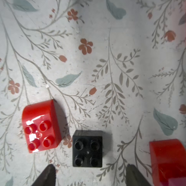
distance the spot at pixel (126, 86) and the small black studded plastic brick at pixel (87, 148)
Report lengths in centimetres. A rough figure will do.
Roughly 8 cm in a straight line.
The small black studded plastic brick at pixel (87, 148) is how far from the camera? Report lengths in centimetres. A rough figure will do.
Roughly 13 cm.
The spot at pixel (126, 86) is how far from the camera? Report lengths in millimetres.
Estimated at 149 mm.
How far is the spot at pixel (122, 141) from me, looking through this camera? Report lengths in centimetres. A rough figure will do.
Its depth is about 15 cm.
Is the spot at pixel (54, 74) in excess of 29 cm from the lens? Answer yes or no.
No
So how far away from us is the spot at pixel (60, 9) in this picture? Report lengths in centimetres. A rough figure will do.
That's 15 cm.
